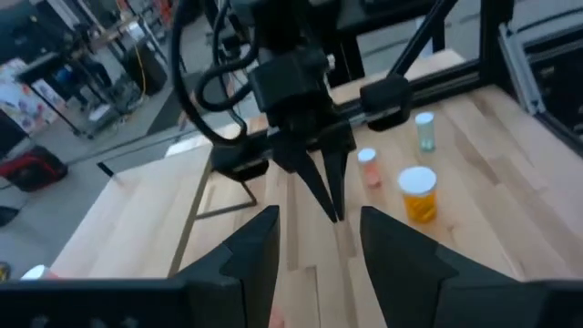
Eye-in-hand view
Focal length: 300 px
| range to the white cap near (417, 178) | 36.2 centimetres |
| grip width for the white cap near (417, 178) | 4.2 centimetres |
